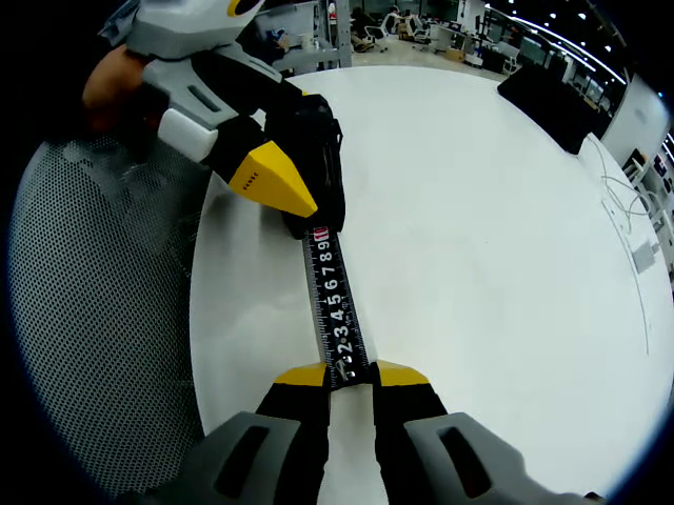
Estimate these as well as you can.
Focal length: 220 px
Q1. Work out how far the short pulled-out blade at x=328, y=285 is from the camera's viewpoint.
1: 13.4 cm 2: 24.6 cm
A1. 1

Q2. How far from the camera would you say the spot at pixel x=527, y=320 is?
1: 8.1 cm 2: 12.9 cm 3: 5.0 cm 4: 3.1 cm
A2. 2

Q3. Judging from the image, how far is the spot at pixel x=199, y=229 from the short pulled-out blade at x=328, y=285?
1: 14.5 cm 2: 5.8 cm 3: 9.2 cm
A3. 1

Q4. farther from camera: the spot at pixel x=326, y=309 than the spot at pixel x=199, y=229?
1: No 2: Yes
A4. 1

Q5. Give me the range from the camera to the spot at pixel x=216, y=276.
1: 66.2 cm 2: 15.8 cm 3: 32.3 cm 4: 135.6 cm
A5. 2

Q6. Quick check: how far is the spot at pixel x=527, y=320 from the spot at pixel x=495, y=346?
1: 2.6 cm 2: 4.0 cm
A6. 2

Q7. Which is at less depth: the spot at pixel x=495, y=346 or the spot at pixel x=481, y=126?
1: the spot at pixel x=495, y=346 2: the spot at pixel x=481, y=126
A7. 1

